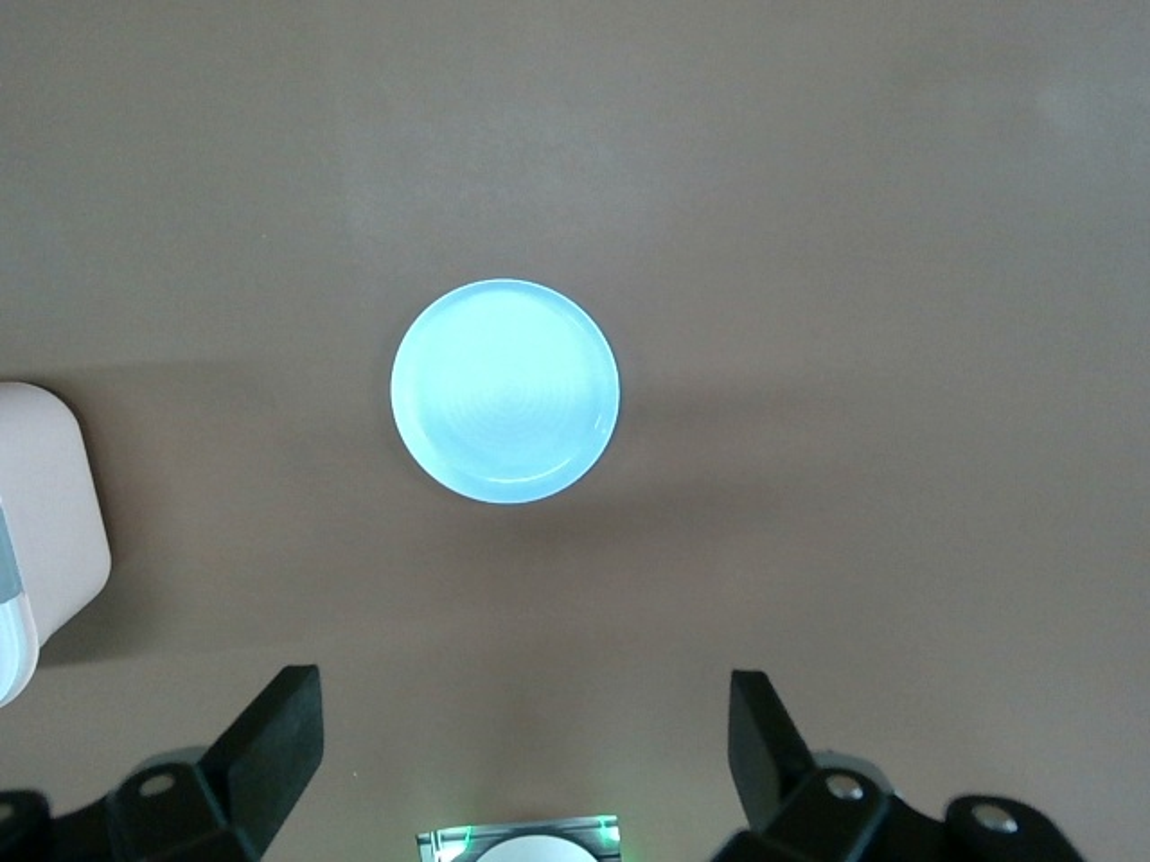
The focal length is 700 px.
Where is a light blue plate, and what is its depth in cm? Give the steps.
Pixel: (505, 376)
Edge pixels: (392, 391), (619, 391)
Size in the image = 619 − 392 = 227 px
Real size ≈ 18.4 cm
Distance from the camera = focal length × real size / size in the image = 700 × 18.4 / 227 = 56.7 cm
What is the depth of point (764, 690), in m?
0.135
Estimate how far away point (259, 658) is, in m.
0.627
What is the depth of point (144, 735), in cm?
64.0
